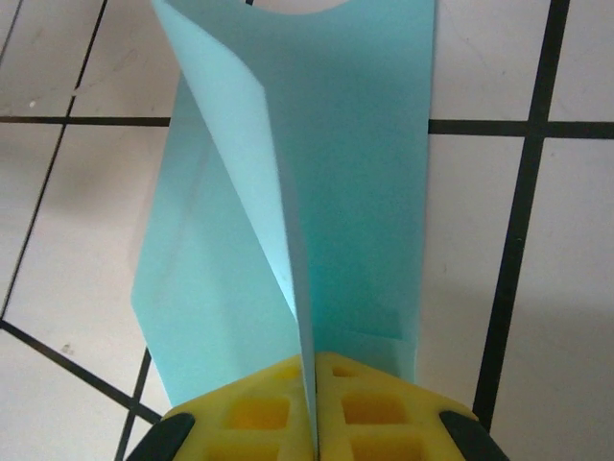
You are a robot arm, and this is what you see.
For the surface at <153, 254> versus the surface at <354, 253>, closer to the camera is the surface at <354, 253>.
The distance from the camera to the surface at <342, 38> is 115 mm.
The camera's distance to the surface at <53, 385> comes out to 147 mm.
